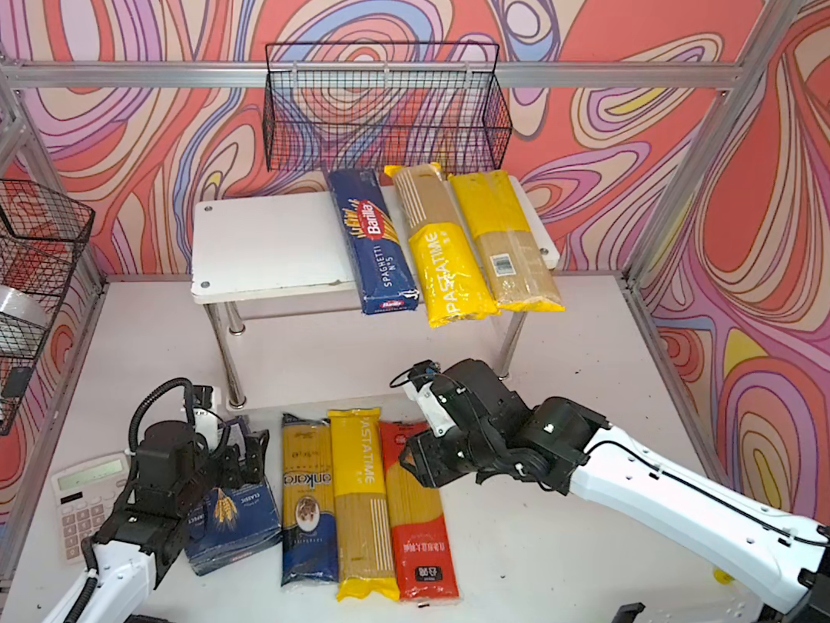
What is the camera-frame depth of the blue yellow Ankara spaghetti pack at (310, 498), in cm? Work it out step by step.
Real span ≈ 26.5 cm
Opposite edges: (310, 417), (310, 579)
Span in the image = 579 - 417 = 162 px
Focal length ≈ 560 px
Distance = focal length · real span / span in the image = 560 · 26.5 / 162 = 91.6 cm
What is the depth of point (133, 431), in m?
0.623
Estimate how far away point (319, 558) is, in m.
0.829
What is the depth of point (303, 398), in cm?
96.2
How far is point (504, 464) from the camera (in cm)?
56.1
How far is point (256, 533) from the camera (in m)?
0.811
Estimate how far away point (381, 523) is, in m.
0.865
